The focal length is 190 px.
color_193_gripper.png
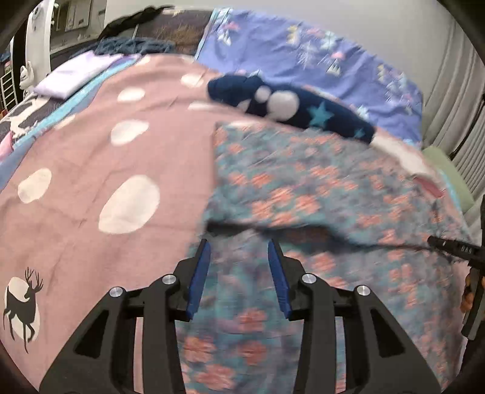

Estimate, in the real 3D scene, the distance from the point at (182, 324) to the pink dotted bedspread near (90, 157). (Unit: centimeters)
Approximately 25.5 cm.

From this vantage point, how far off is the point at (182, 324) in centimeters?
Approximately 9.1 cm.

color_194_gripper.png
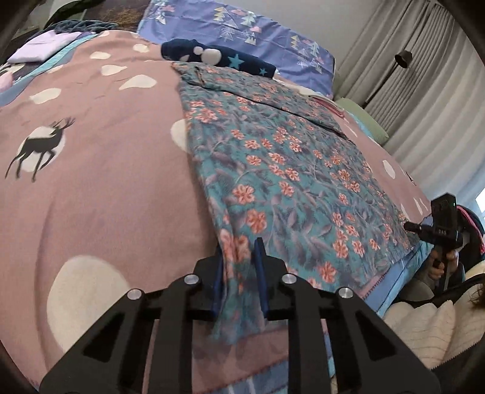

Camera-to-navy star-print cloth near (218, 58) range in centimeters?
Approximately 44.3 cm.

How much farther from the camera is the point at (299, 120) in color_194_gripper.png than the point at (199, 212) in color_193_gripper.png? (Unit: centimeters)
16.5 cm.

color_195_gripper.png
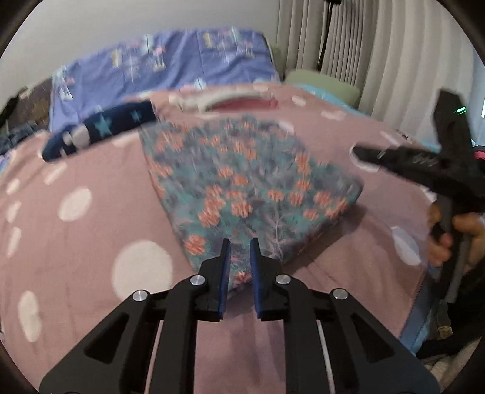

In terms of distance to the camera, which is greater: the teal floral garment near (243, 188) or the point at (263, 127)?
The point at (263, 127).

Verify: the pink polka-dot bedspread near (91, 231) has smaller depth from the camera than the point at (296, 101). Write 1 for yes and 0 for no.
1

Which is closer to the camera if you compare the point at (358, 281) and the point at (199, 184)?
The point at (358, 281).

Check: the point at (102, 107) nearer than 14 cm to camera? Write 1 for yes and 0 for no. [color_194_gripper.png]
0

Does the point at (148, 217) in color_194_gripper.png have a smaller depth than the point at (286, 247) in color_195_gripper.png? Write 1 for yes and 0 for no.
1

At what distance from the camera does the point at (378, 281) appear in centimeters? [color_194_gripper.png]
Approximately 13.7 cm.

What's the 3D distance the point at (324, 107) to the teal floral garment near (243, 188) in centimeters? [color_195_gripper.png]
Approximately 67.6 cm.

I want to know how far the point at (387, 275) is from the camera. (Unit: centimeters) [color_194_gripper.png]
Approximately 14.5 cm.

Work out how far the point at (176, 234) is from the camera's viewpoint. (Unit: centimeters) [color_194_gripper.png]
Approximately 12.0 cm.

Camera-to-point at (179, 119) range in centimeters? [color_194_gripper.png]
Approximately 19.8 cm.

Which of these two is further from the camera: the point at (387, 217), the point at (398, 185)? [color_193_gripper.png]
The point at (398, 185).

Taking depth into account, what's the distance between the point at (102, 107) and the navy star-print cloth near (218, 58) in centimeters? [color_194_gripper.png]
Approximately 42.1 cm.

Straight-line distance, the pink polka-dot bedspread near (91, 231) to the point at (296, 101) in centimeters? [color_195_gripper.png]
Approximately 81.5 cm.

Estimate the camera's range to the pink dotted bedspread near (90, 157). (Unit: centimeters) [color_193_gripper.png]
Approximately 20.3 cm.

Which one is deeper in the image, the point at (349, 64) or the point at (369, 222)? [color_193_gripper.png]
The point at (349, 64).

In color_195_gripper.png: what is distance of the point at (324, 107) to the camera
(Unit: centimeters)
Approximately 66.4 cm.

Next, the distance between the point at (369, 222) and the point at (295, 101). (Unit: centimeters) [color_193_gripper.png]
Approximately 26.1 cm.

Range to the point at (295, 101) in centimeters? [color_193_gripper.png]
Approximately 32.0 cm.

